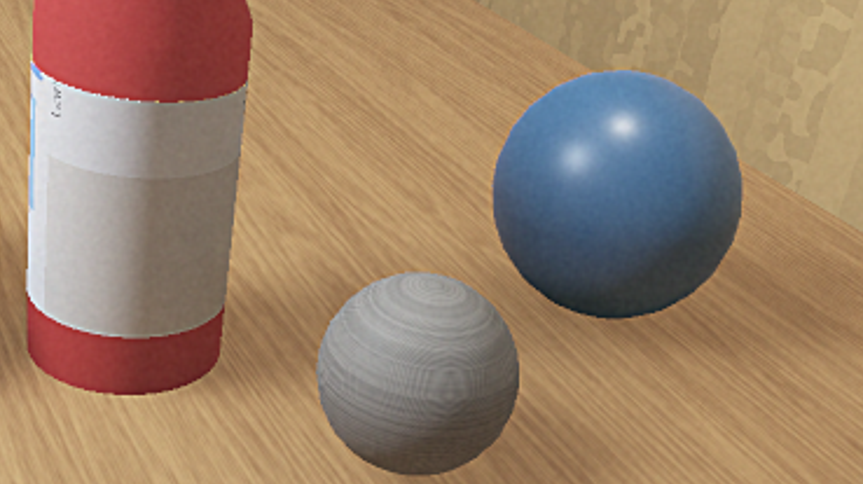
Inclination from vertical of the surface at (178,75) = 0 deg
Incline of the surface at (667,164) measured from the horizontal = 51 deg
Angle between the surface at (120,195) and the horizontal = 90 deg
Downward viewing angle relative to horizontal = 25 deg
